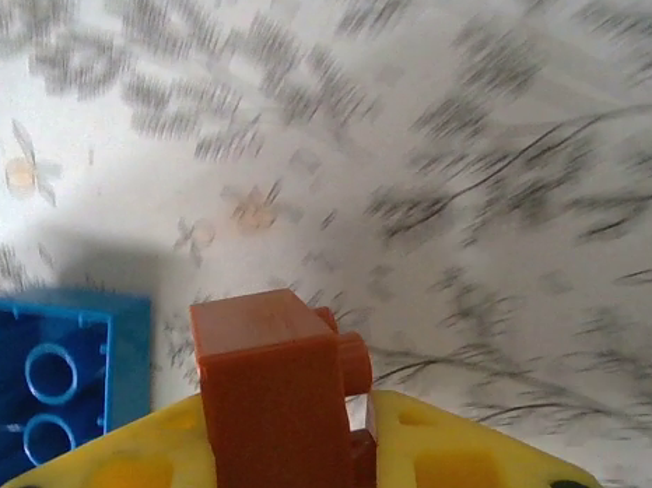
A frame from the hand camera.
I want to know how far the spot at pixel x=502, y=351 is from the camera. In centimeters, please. 12.6
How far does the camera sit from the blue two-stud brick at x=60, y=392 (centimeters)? 11.9
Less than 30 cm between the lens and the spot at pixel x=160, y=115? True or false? true
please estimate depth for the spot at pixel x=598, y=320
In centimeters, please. 12.2
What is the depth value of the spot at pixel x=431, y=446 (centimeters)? 7.4
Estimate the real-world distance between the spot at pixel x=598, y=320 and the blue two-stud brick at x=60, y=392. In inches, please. 4.7
